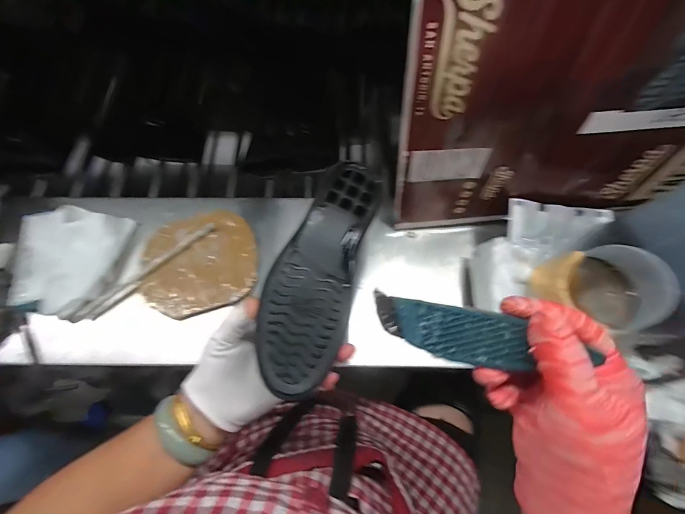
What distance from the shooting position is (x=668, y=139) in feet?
1.075

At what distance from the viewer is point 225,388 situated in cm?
27.7

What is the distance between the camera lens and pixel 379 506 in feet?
1.121

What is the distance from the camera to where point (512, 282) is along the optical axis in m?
0.378

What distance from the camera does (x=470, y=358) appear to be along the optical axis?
7.87 inches

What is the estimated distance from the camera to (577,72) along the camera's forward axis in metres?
0.262

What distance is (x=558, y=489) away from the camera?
0.174m

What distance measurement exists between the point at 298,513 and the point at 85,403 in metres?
0.693

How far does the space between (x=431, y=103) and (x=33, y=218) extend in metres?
0.515

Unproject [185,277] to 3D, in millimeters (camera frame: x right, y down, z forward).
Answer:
(-208, 28, 421)

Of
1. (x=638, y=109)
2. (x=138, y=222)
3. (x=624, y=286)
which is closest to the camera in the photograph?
(x=638, y=109)

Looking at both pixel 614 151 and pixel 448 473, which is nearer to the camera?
pixel 614 151

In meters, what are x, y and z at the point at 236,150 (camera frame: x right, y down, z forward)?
(-0.182, -0.183, 0.546)

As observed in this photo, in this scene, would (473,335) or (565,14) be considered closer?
(473,335)

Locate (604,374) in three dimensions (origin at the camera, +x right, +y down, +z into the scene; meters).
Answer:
(0.146, 0.066, 0.177)

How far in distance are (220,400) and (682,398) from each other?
0.470m

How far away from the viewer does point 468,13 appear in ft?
0.766

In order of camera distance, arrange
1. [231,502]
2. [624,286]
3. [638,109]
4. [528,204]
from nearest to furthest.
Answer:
[231,502]
[638,109]
[624,286]
[528,204]

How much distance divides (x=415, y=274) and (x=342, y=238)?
0.346 m

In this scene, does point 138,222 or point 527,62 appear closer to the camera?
point 527,62

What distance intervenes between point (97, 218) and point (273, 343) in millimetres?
336

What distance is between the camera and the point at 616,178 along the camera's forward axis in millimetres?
379

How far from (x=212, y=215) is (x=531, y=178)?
41.2 centimetres
